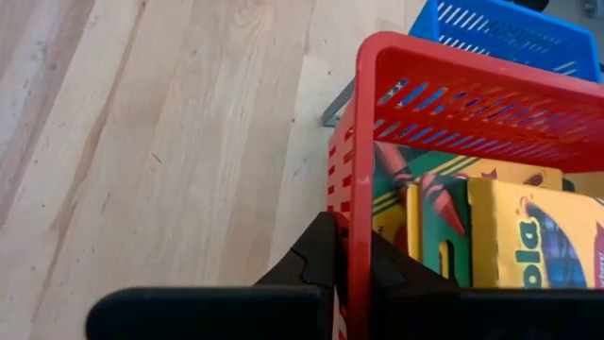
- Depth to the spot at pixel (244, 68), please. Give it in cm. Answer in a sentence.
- The camera sees the spot at pixel (244, 68) at a depth of 36.4cm.
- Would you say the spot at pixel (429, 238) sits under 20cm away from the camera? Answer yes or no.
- Yes
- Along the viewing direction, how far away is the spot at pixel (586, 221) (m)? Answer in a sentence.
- The estimated depth of the spot at pixel (586, 221) from the camera is 0.108m.
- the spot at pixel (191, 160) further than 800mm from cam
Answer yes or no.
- No
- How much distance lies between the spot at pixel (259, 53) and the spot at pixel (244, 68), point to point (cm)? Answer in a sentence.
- Going straight from the spot at pixel (259, 53) to the spot at pixel (244, 68) covers 2.9cm.
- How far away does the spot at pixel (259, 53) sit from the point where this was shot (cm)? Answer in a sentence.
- Along the camera's viewing axis, the spot at pixel (259, 53) is 37.4cm out.
